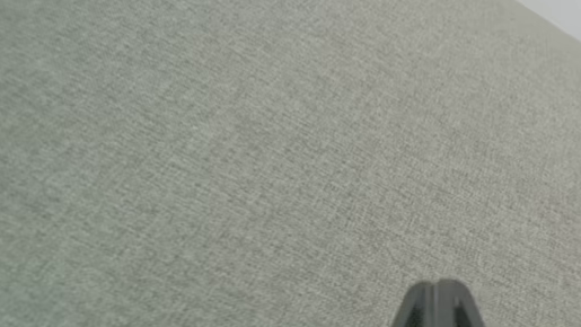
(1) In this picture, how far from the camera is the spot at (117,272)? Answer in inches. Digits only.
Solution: 5.7
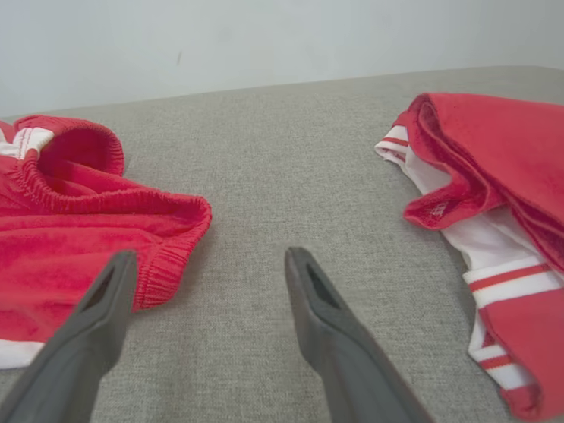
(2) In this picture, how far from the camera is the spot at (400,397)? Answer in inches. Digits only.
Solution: 2.6
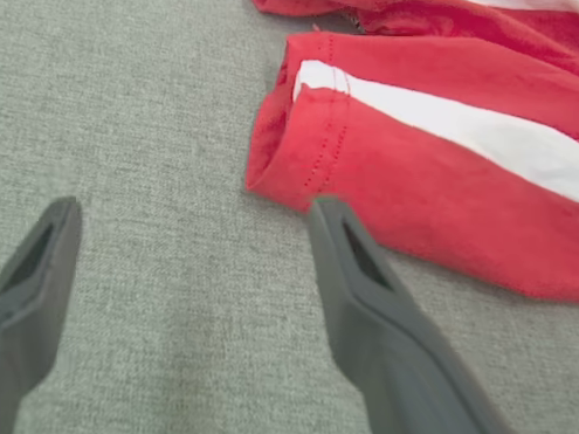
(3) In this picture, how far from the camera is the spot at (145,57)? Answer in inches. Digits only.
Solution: 8.5
